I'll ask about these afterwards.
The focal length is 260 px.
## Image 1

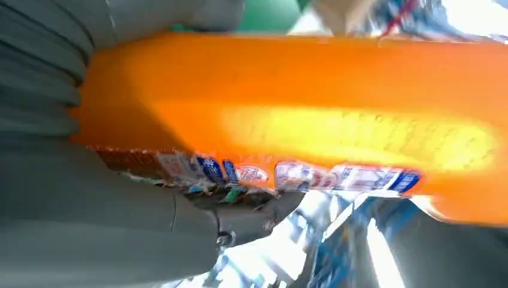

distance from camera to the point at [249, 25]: 21.3 in.
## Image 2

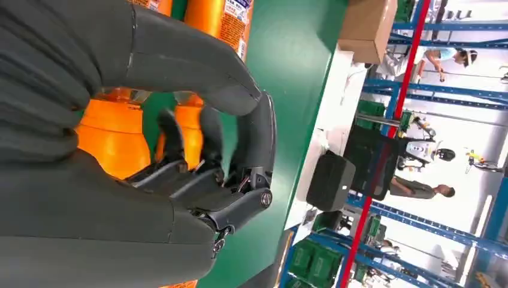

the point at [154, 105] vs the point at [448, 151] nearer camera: The point at [154, 105].
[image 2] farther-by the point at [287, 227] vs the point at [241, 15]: 22.5 in.
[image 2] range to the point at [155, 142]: 13.0 in.
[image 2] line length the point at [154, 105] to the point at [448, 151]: 137.8 in.
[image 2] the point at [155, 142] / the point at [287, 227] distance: 26.2 in.
